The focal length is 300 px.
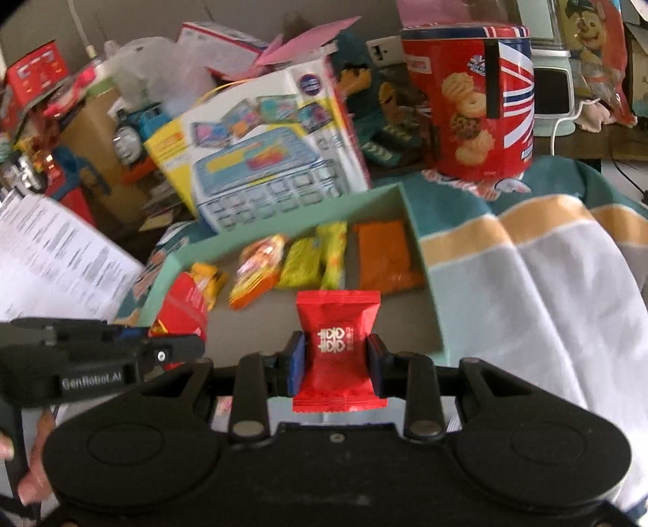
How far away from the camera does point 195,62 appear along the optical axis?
1.848ft

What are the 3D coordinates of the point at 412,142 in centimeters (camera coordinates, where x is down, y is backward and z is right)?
(-22.7, -50.5, 13.9)

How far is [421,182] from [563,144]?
0.981 ft

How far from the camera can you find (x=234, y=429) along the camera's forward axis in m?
0.053

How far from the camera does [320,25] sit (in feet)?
1.951

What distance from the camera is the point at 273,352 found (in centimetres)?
32.3

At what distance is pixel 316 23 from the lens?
2.075 ft

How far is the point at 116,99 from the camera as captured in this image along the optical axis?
566 millimetres

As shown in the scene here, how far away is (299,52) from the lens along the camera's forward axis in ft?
1.786

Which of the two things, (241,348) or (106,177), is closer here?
(241,348)

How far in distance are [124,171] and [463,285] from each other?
0.840 metres

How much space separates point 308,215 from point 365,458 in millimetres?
374

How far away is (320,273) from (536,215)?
281 millimetres

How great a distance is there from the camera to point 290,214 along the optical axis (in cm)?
40.5

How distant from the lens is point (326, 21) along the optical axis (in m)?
0.628

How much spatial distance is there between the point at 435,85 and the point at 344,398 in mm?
376

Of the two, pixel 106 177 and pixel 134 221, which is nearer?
pixel 106 177

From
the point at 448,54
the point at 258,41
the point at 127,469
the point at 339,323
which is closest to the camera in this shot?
the point at 127,469

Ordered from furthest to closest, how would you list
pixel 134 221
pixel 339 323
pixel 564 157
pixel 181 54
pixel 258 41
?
pixel 134 221 > pixel 258 41 > pixel 181 54 > pixel 564 157 > pixel 339 323

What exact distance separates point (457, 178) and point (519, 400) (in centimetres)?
42.3

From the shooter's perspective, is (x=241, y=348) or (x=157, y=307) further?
(x=157, y=307)

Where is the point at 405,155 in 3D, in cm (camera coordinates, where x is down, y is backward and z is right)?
(-19.4, -49.2, 12.1)

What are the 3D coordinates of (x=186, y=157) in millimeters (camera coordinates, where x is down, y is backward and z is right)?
(-174, -412, -236)
